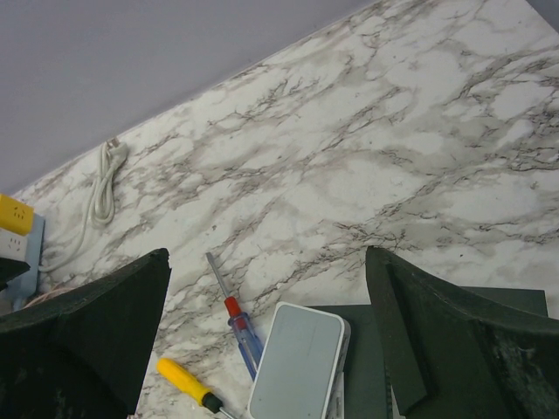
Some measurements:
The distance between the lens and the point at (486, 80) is 38.8 cm.
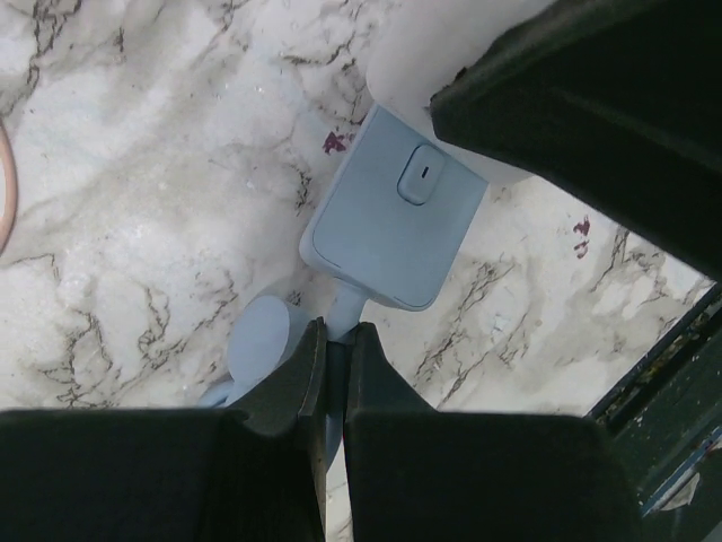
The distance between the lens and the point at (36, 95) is 15.6 cm.
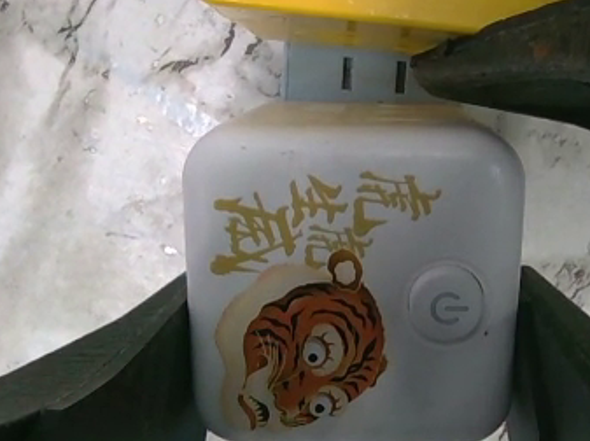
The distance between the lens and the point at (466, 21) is 9.9 cm.
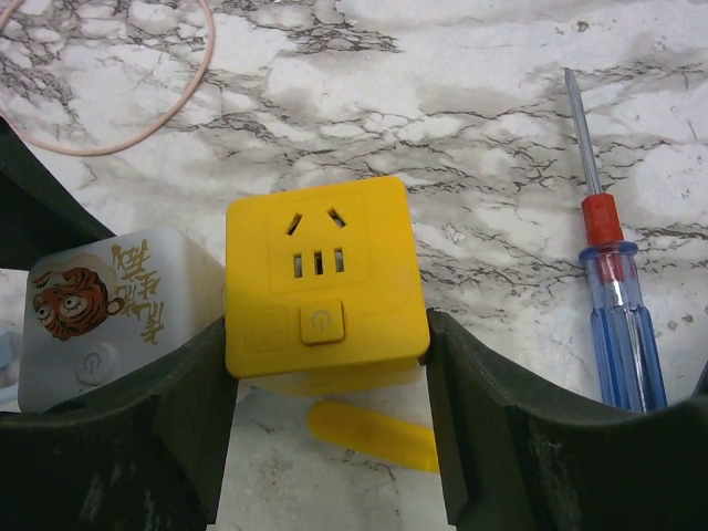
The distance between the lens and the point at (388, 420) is 19.0 cm.
